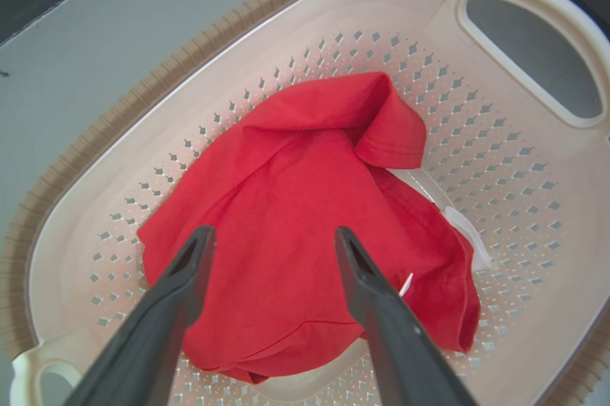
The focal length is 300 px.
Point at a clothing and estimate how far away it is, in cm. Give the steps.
Location: (301, 193)
Endpoints: (282, 90), (323, 364)
Size in the image = sqrt((323 - 282)^2 + (364 - 90)^2) = 277 px
Actual size ≈ 19.0 cm
Depth = focal length * actual size / size in the image = 300 * 19.0 / 277 = 20.6 cm
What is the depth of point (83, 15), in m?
0.297
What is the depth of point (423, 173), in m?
0.249
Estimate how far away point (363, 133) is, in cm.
21.9
